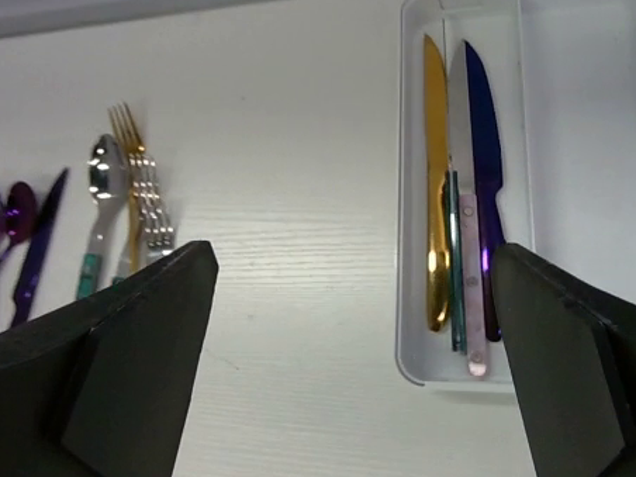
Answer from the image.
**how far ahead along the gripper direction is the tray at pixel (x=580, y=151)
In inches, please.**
Approximately 6.8 in.

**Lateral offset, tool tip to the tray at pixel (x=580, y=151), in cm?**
It's 15.1 cm right.

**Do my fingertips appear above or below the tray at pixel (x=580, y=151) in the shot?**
In the shot, the fingertips are below the tray at pixel (x=580, y=151).

